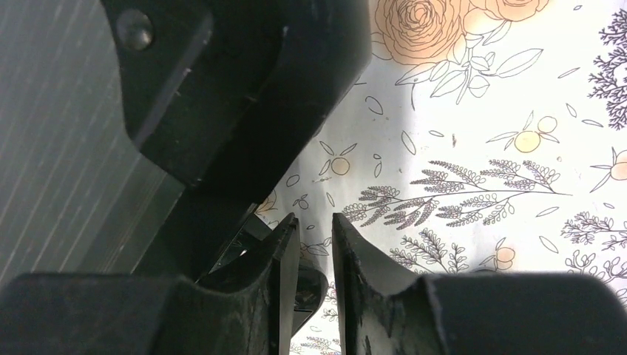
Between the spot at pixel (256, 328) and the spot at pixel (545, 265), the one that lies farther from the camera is the spot at pixel (545, 265).
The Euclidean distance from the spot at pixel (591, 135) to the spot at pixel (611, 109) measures 0.5 in.
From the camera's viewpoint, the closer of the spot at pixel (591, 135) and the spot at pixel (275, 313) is the spot at pixel (275, 313).
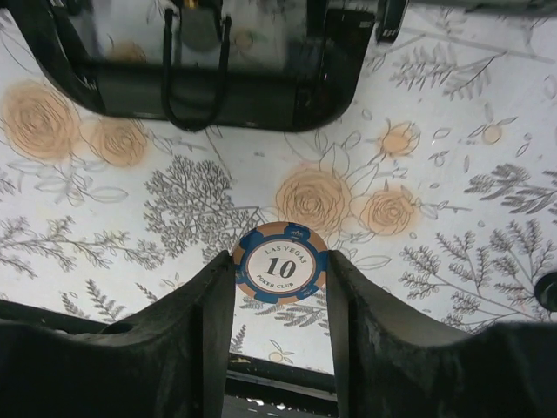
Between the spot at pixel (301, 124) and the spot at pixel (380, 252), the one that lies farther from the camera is the spot at pixel (380, 252).
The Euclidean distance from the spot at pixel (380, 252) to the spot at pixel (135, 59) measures 6.4 in.
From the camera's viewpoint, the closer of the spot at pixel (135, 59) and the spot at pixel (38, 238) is the spot at pixel (135, 59).
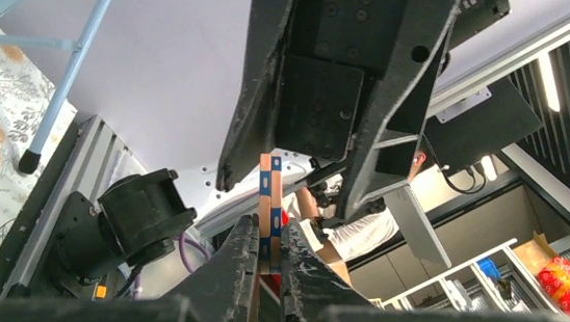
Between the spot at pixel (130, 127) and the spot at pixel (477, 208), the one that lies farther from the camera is the spot at pixel (477, 208).
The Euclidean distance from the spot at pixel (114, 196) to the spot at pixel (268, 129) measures 10.9 in.
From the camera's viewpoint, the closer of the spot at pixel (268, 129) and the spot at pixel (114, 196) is the spot at pixel (268, 129).
